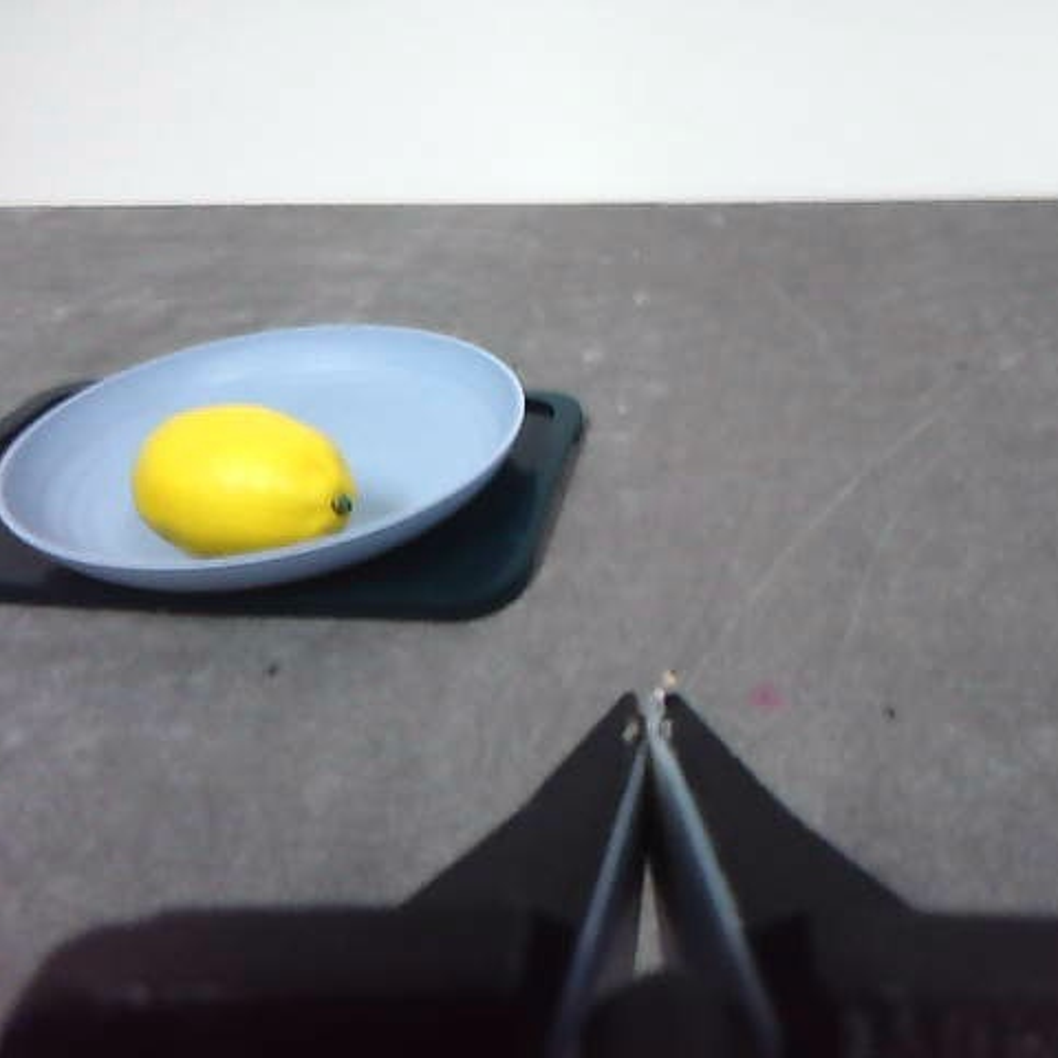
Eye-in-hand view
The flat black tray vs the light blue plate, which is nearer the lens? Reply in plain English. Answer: That would be the flat black tray.
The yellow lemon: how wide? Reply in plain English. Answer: Just about 2.7 inches.
